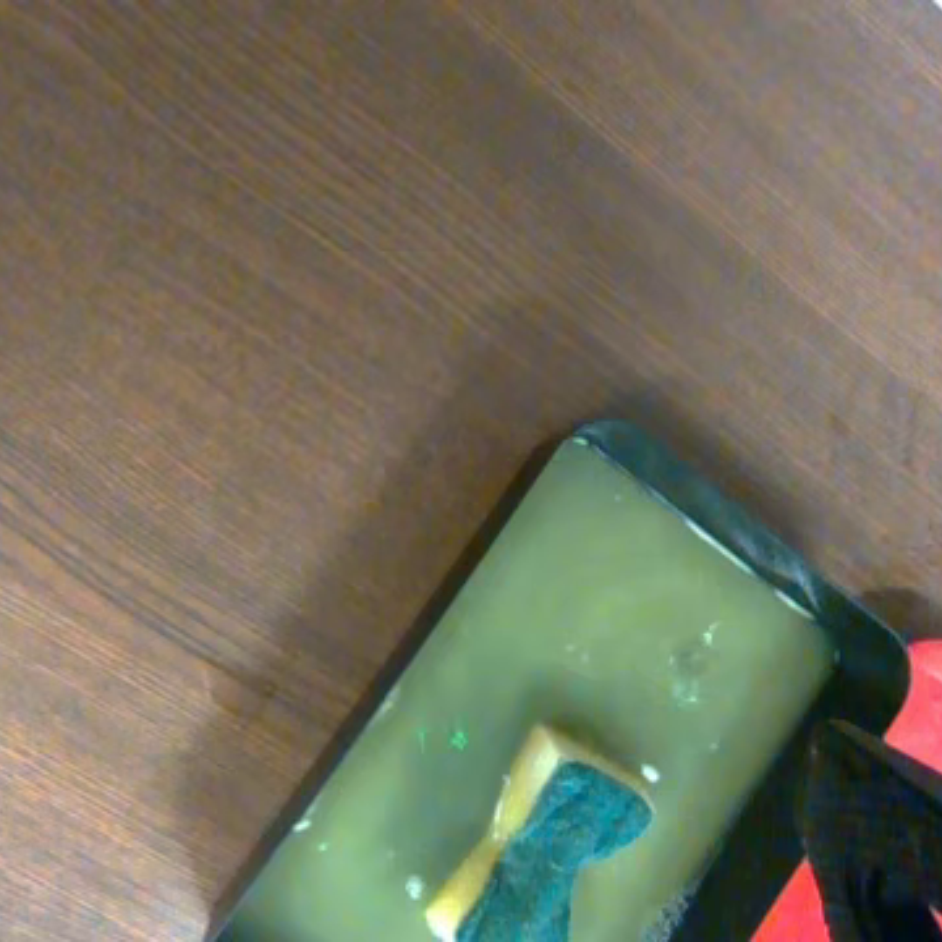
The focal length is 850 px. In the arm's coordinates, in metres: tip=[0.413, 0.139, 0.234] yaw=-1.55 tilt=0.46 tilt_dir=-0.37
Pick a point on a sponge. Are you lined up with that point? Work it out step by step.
Sponge: pixel (574, 809)
Going straight down, the gripper lands at: (270, 541)
Gap right in the image: about 0.118 m
Gap up in the image: about -0.104 m
Image right, in the arm's axes = (cos(yaw), sin(yaw)) = (cos(-1.55), sin(-1.55)) = (0.021, -1.000)
Image up, in the arm's axes = (-sin(yaw), cos(yaw)) = (1.000, 0.021)
Move = gap right * image right + gap up * image up = 0.118 * (0.021, -1.000) + (-0.104) * (1.000, 0.021) = (-0.102, -0.120) m
Target = tip + move = (0.413, 0.139) + (-0.102, -0.120) = (0.311, 0.019) m
Distance to move = sqrt((-0.102)^2 + (-0.120)^2) = 0.157 m
Lined up (within 0.02 m)? 0.157 >= 0.02, so no
